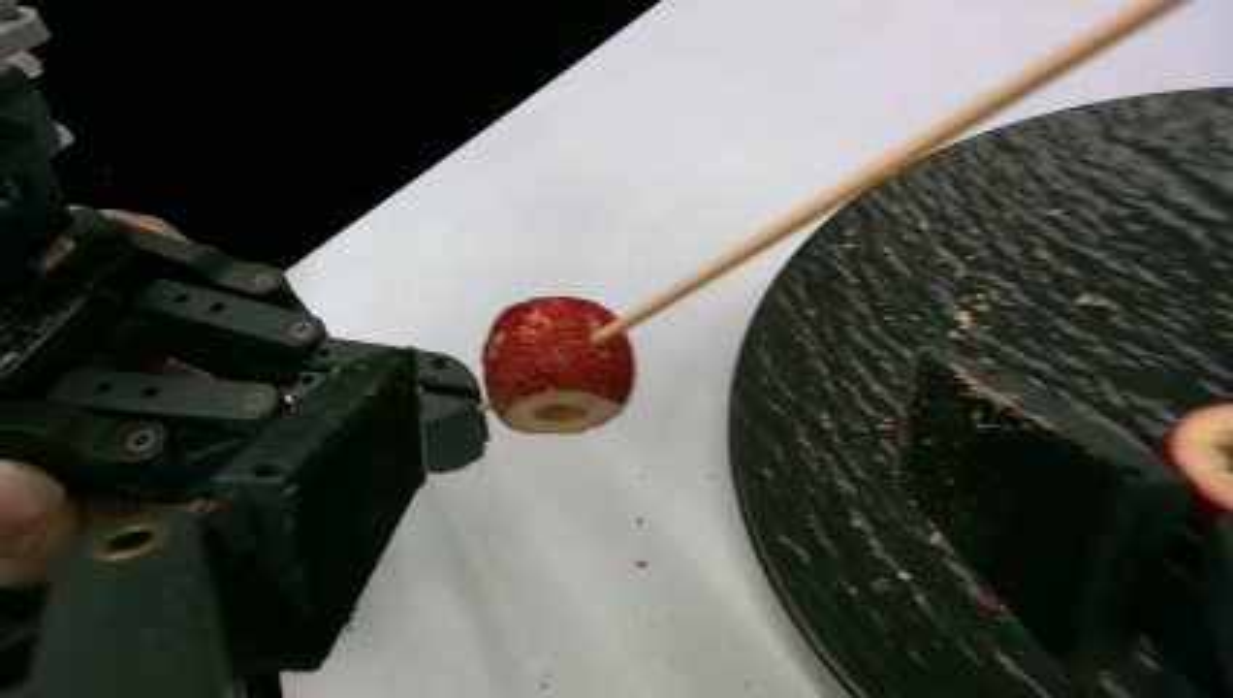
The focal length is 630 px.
Next, the distance between the fruit at 559,382 and the round black plate at 1033,254. Measure in cm.
15.4 cm

What's the distance to the fruit at 559,382 from the camera position (cm)?
13.1 cm

More than 1.7 cm wide: is that true of the fruit at 559,382? True or false?
True

